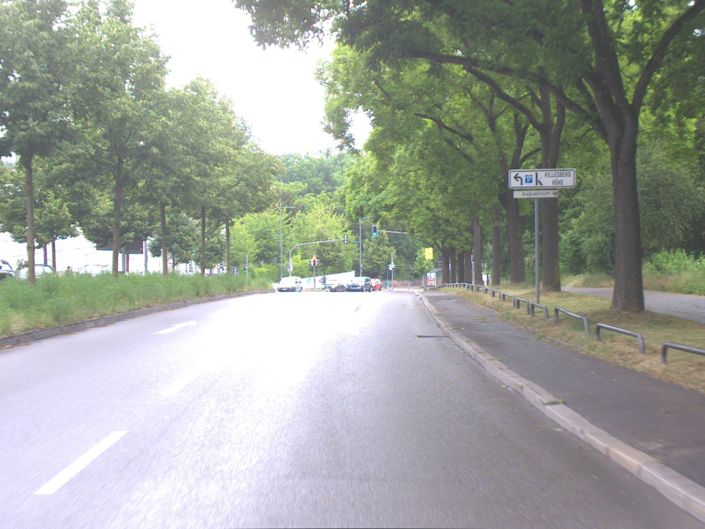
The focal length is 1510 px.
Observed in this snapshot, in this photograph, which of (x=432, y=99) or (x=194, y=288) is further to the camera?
(x=432, y=99)

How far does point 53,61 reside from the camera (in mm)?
28704

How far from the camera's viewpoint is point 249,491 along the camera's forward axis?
9.32m

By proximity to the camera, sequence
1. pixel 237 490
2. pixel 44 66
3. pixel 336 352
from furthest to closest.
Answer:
pixel 44 66 → pixel 336 352 → pixel 237 490

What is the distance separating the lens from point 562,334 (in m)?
22.8

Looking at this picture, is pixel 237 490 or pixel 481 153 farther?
pixel 481 153

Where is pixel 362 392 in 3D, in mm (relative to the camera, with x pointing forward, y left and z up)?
(15551, -109, -1307)

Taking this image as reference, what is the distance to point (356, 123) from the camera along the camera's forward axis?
45359 mm

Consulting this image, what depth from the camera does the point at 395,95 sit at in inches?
1838

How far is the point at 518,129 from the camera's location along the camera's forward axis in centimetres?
5163

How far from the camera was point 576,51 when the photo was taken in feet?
68.9

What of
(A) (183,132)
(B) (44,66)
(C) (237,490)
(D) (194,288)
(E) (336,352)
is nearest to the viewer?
(C) (237,490)

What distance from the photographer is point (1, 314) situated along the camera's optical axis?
23181 millimetres

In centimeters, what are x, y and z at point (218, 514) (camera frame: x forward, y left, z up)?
(851, 76, -140)

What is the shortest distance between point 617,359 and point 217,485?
9341 millimetres

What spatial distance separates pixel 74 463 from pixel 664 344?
32.4 ft

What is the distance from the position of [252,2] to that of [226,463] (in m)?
18.6

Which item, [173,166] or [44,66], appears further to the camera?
[173,166]

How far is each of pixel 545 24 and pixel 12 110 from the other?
11.3 meters

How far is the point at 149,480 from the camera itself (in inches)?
382

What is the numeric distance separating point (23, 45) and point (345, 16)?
24.8 ft

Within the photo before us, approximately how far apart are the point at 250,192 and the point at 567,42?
34.7 meters

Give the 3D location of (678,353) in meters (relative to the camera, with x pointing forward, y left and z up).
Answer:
(16.67, -3.60, -0.97)
